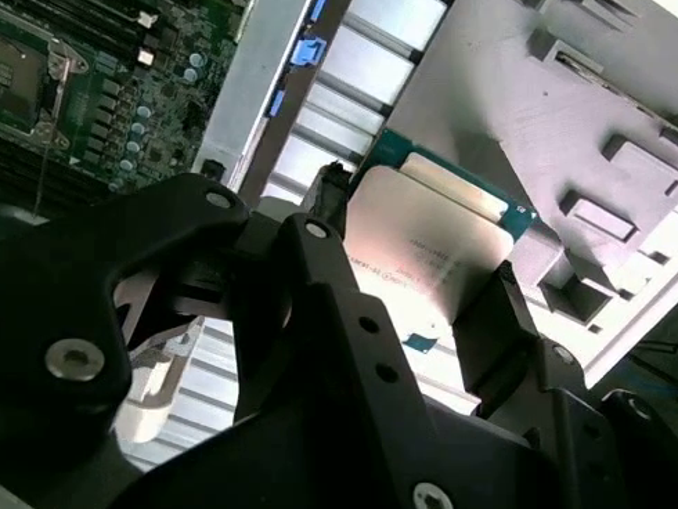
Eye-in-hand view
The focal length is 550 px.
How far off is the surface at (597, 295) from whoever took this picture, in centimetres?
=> Around 40.3cm.
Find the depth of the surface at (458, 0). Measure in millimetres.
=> Around 334mm.
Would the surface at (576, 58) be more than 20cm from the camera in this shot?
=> Yes.
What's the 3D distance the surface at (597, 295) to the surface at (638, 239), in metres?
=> Around 0.054m.
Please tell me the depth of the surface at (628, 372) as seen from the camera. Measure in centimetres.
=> Around 150.9cm.
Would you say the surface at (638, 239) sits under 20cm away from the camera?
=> No.
